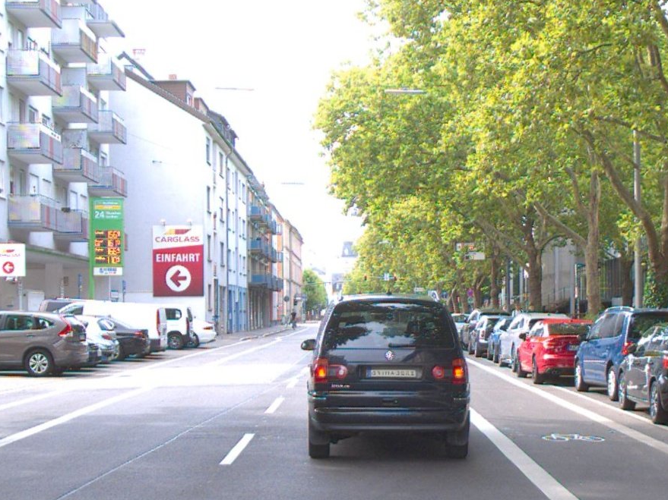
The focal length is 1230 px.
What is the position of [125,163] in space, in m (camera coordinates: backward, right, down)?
(-74.05, -12.42, -4.91)

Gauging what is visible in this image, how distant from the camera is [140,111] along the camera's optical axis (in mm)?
74134

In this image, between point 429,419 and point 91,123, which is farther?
point 91,123

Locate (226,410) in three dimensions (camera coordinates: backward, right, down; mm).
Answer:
(-18952, -1664, 2379)

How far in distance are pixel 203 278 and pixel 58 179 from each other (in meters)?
16.1

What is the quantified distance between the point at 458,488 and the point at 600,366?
12886mm

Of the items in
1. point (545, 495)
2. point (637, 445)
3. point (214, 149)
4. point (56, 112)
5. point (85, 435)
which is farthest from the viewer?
point (214, 149)

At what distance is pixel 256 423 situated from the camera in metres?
17.1

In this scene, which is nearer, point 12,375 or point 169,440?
point 169,440

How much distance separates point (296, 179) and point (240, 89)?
28.4 metres

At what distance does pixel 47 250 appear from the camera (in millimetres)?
54355

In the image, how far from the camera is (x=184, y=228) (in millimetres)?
73676

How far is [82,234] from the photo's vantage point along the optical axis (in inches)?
2284

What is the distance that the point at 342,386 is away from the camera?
12.2 metres

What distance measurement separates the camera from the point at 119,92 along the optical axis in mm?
74296

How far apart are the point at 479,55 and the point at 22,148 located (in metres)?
28.0

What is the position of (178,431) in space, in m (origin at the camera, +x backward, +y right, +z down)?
(-16.33, -2.06, 2.31)

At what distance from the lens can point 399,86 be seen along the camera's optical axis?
1902 inches

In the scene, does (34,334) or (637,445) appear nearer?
(637,445)

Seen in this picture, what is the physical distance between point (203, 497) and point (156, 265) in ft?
209

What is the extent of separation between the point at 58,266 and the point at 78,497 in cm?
5414

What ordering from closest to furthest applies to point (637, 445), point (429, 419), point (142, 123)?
1. point (429, 419)
2. point (637, 445)
3. point (142, 123)

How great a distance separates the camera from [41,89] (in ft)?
173
